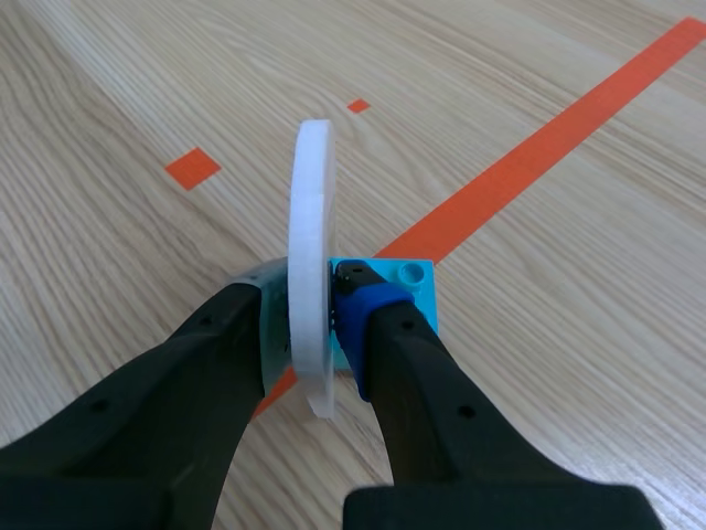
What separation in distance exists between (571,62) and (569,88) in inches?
1.07

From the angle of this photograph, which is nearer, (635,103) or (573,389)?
(573,389)

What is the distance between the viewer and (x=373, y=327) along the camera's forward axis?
0.093 meters

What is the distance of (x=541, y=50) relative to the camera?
0.861ft

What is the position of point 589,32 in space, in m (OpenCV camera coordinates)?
(0.148, -0.149, 0.275)

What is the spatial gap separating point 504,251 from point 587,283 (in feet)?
0.116

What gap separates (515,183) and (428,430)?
0.541 ft

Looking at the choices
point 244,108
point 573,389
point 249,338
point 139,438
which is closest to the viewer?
point 139,438

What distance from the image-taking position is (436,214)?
0.191 meters

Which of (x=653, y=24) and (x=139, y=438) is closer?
(x=139, y=438)

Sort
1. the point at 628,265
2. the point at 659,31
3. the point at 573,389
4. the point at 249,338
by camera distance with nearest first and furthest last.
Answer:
the point at 249,338 < the point at 573,389 < the point at 628,265 < the point at 659,31

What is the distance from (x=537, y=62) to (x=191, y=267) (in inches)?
8.99

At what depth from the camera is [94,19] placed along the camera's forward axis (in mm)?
262

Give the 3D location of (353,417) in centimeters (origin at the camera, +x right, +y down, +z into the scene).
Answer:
(-0.2, 5.2, 14.3)

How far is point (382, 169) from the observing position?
20.4 centimetres

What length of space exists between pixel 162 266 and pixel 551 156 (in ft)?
0.614

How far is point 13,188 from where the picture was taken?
7.47 inches

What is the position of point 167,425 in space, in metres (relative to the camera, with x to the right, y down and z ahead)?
(-0.030, 0.026, 0.068)

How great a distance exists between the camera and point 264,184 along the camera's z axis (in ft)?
0.643

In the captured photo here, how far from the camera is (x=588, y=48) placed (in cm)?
26.6

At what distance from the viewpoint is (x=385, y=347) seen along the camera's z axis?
0.085 m

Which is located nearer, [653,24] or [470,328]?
[470,328]

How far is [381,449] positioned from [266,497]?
3.8 centimetres
